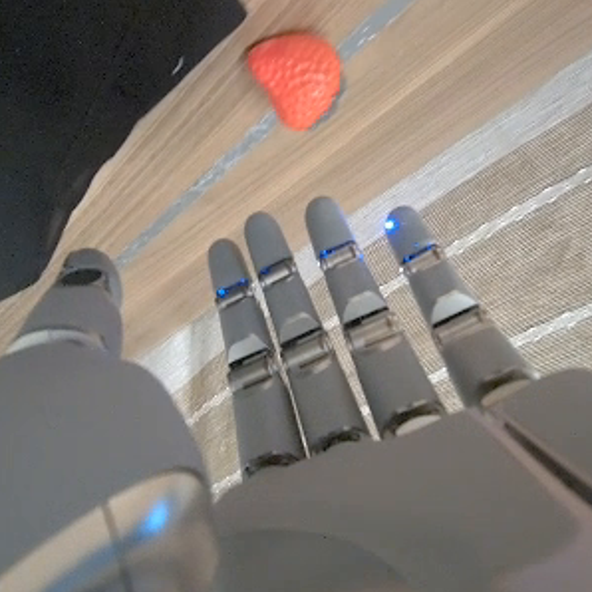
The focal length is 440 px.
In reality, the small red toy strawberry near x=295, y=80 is 4.1cm wide.
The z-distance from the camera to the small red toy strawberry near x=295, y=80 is 22.6cm.
